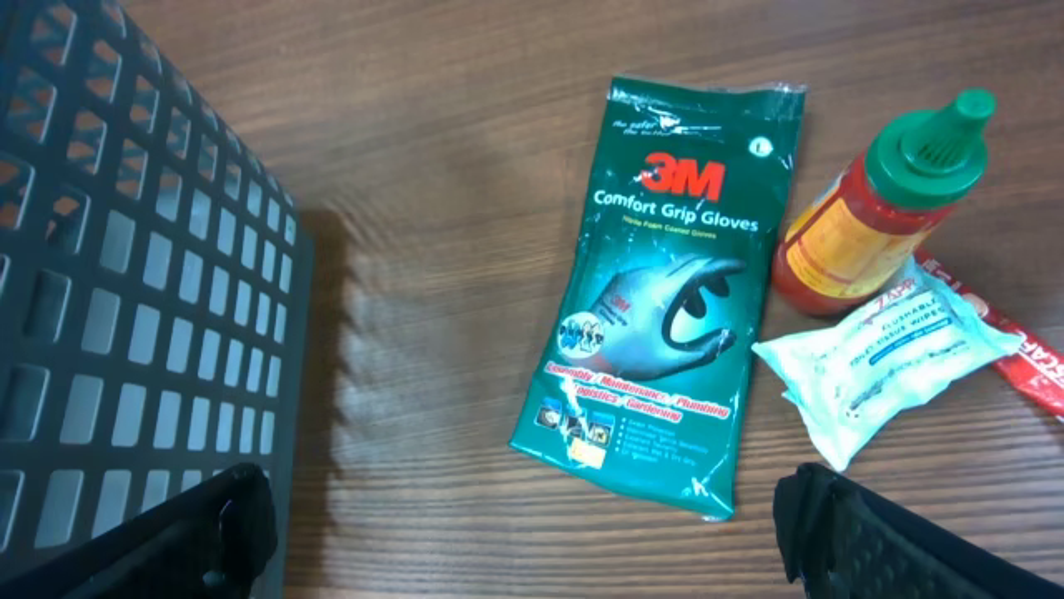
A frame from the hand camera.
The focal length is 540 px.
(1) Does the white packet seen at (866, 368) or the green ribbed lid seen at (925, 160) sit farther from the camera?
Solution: Checking the white packet seen at (866, 368) against the green ribbed lid seen at (925, 160), the farther from the camera turns out to be the white packet.
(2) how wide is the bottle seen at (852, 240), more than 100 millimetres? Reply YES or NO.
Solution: NO
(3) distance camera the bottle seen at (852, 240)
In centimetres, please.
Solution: From the viewpoint of this photo, the bottle seen at (852, 240) is 26 centimetres away.
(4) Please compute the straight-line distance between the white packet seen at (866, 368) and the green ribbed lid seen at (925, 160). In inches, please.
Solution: Measured point to point, the white packet seen at (866, 368) and the green ribbed lid seen at (925, 160) are 5 inches apart.
